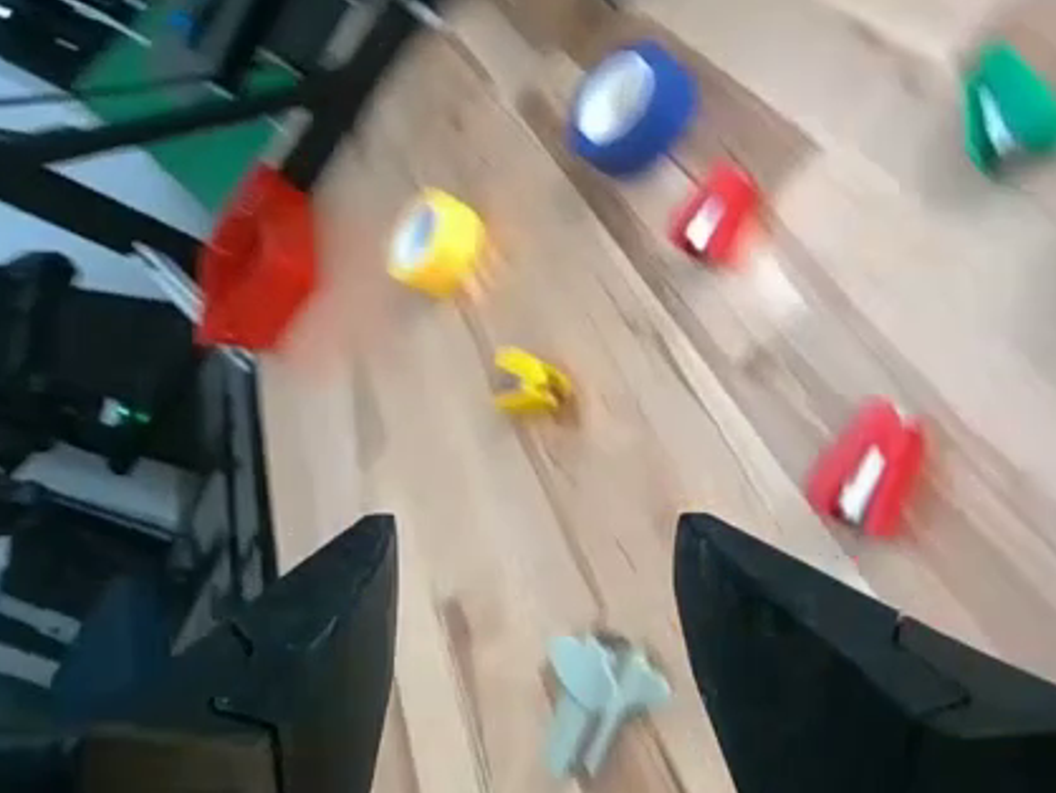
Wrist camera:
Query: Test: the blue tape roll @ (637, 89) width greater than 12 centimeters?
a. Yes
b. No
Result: b. No
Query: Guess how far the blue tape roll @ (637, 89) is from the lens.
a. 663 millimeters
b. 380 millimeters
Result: b. 380 millimeters
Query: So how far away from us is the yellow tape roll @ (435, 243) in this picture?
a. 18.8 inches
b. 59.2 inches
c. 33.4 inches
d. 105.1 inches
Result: a. 18.8 inches
